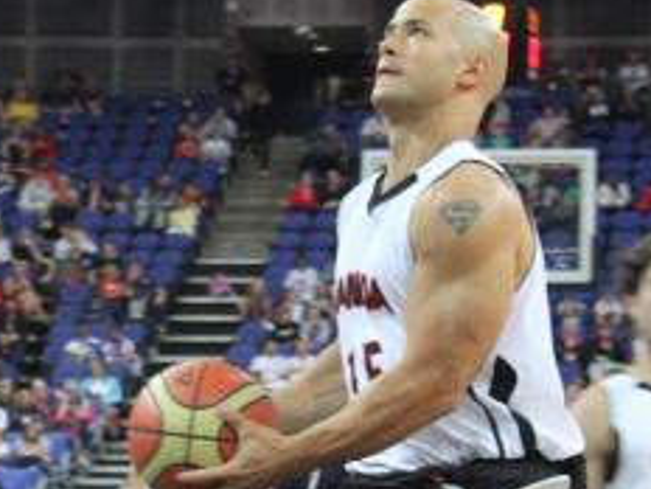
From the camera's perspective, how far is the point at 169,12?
3383cm

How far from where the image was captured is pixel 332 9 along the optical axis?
32.5 metres

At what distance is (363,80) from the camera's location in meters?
31.8

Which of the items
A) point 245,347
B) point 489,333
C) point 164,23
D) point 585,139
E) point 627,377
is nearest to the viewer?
point 489,333

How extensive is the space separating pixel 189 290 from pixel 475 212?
2265cm

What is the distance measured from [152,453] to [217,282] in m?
22.4

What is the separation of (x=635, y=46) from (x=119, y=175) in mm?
7238

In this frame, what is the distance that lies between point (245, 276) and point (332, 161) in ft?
5.08

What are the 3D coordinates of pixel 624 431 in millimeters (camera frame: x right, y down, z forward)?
(683, 428, 6319)

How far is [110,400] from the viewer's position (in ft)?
79.1

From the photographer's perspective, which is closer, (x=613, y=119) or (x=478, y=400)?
(x=478, y=400)

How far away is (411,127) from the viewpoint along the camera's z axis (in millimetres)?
5168

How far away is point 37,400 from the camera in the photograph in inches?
936

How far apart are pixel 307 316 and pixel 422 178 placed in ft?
63.8

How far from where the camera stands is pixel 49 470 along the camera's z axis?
74.6 feet

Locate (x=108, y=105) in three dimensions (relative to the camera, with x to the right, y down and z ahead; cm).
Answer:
(-246, -158, 3103)

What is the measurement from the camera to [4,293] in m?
25.7

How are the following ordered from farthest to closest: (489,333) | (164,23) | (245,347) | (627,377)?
(164,23) → (245,347) → (627,377) → (489,333)

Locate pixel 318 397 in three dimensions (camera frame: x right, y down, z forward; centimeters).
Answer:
(-1, 30, 546)

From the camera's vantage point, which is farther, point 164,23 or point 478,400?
point 164,23

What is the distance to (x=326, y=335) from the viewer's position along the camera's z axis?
2409 centimetres

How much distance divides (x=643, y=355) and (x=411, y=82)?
1630 mm

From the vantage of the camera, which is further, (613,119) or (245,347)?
(613,119)
